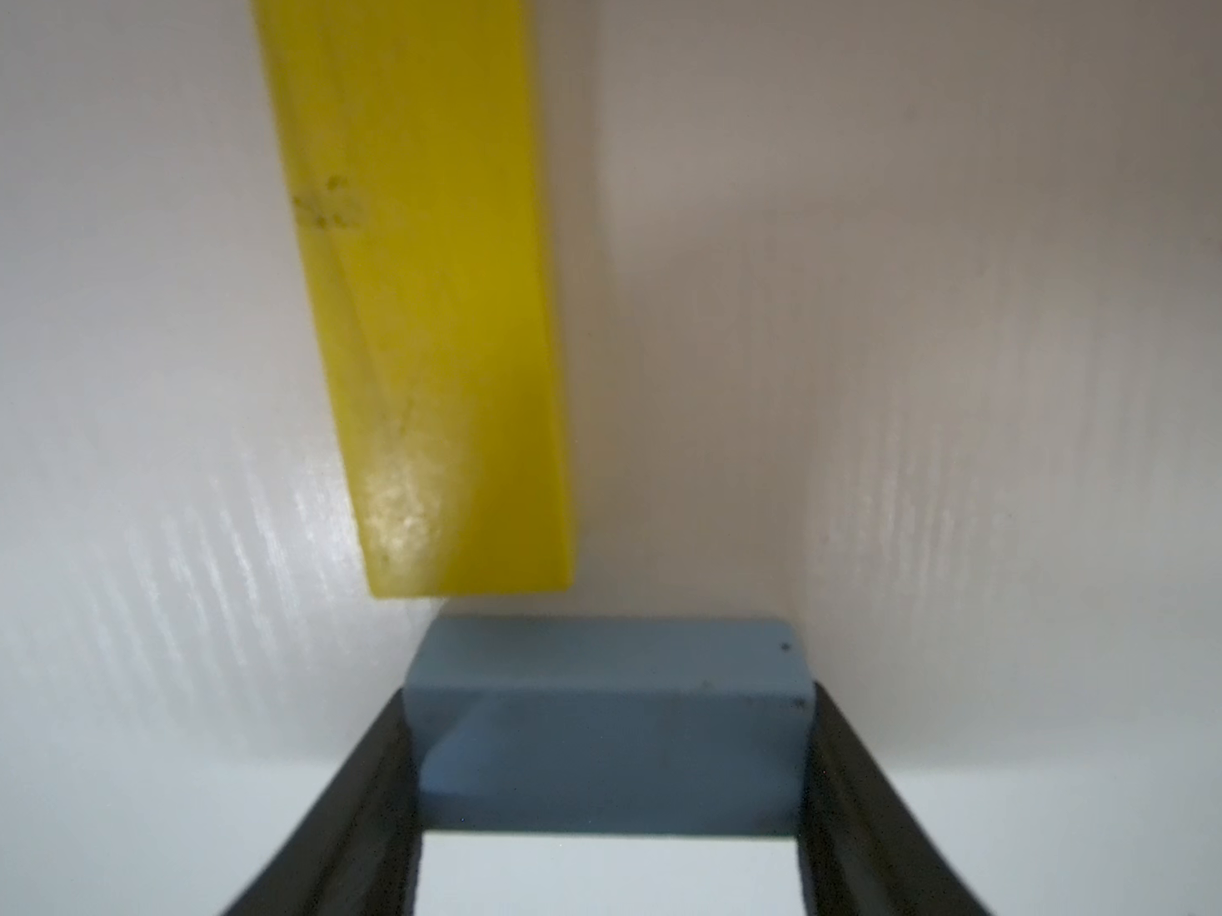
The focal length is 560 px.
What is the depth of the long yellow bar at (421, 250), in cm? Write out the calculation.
True size ≈ 3.0 cm
Endpoints: (302, 263), (548, 238)
Apparent size = √((548 - 302)² + (263 - 238)²) = 247 px
Distance from the camera = focal length × true size / apparent size = 560 × 3.0 / 247 = 6.8 cm
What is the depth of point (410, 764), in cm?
8.4
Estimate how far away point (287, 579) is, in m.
0.09
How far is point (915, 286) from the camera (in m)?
0.08
